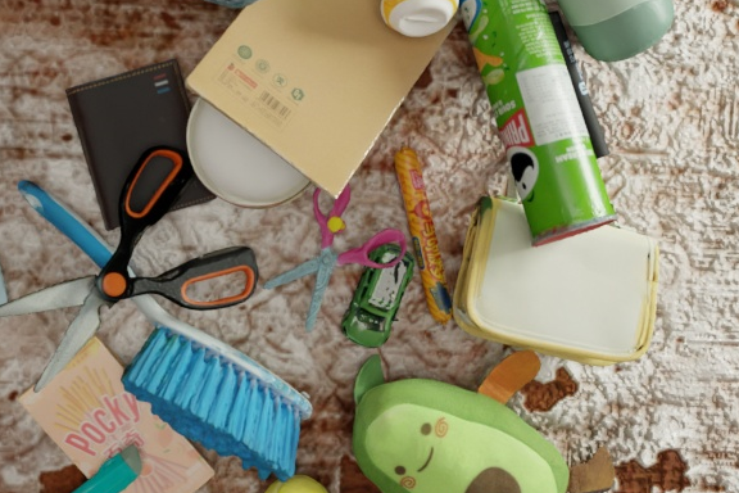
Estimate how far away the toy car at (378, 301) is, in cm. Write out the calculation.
Opposite edges: (397, 244), (357, 344)
Actual span across the line of sight: about 9.1 cm
Span in the image = sqrt((397 - 357)^2 + (344 - 244)^2) = 108 px
Focal length: about 1180 px
Distance from the camera = focal length * actual span / span in the image = 1180 * 9.1 / 108 = 99.4 cm
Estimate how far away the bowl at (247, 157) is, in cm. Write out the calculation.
Opposite edges: (189, 115), (298, 196)
Actual span across the line of sight: about 11.2 cm
Span in the image = sqrt((298 - 189)^2 + (196 - 115)^2) = 136 px
Distance from the camera = focal length * actual span / span in the image = 1180 * 11.2 / 136 = 97.2 cm
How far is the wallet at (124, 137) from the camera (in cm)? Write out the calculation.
Opposite edges: (134, 69), (174, 210)
Actual span across the line of sight: about 12.1 cm
Span in the image = sqrt((174 - 134)^2 + (210 - 69)^2) = 147 px
Distance from the camera = focal length * actual span / span in the image = 1180 * 12.1 / 147 = 97.1 cm
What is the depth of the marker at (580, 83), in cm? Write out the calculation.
Opposite edges: (555, 9), (604, 157)
Actual span across the line of sight: about 13.4 cm
Span in the image = sqrt((604 - 555)^2 + (157 - 9)^2) = 156 px
Distance from the camera = focal length * actual span / span in the image = 1180 * 13.4 / 156 = 101.4 cm
